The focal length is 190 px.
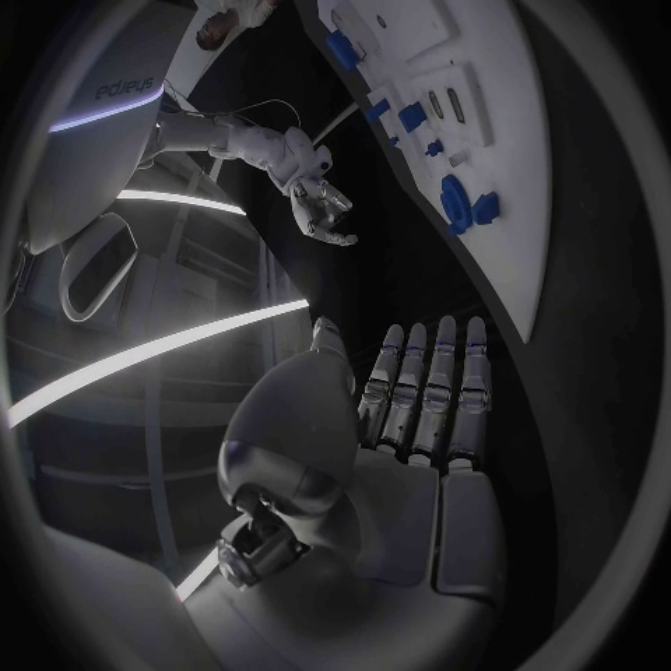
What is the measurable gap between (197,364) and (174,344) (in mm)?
967

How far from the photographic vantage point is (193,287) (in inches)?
92.86

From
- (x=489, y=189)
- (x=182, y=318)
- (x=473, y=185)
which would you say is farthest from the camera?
(x=182, y=318)

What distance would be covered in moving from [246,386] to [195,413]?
816 millimetres

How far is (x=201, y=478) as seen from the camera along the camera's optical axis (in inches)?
66.16

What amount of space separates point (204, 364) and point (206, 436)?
0.773 m

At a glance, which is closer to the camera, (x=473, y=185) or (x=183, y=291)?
(x=473, y=185)

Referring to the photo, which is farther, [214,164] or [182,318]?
[182,318]

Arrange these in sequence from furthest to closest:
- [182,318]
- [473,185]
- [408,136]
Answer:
[182,318] > [408,136] > [473,185]

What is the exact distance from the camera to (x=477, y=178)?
126mm

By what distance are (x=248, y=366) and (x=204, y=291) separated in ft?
3.768

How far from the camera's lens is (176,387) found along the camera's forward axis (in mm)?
1838

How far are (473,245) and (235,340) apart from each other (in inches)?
114.87

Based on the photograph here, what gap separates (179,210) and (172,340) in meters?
1.560

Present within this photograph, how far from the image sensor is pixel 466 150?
118mm

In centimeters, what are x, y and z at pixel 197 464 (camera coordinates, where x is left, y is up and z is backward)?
(168.1, -123.0, -169.1)

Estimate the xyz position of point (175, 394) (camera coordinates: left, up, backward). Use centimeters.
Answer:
(203.2, -58.7, -179.9)

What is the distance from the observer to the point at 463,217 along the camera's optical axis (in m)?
0.184

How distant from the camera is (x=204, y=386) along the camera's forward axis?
2.101 metres

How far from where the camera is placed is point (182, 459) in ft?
5.183

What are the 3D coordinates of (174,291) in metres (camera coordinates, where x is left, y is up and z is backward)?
(2.404, 0.522, -2.122)

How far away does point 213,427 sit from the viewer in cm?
195.9

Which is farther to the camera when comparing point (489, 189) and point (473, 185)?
point (473, 185)
